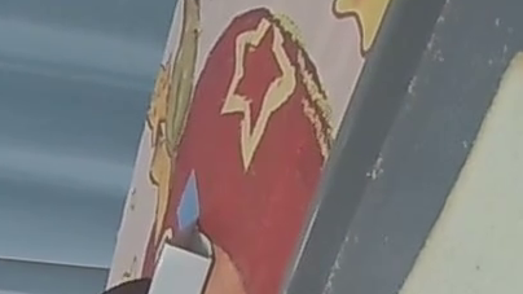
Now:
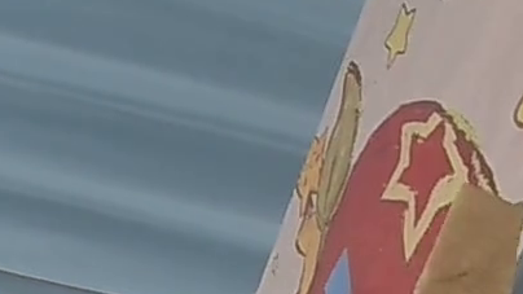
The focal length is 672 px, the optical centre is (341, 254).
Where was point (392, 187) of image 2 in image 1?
[229, 99]
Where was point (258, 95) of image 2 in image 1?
[111, 35]
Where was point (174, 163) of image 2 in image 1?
[31, 113]
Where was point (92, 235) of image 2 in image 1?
out of view
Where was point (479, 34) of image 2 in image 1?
out of view
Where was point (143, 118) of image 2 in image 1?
out of view
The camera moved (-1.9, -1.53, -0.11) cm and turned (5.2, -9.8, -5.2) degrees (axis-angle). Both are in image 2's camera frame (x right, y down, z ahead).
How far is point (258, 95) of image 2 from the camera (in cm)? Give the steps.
Match in image 1: (111, 35)
Lens distortion: too large to triangulate
Depth: about 100.7 cm
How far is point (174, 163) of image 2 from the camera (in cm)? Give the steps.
Match in image 1: (31, 113)
Lens distortion: too large to triangulate
Depth: about 106.9 cm
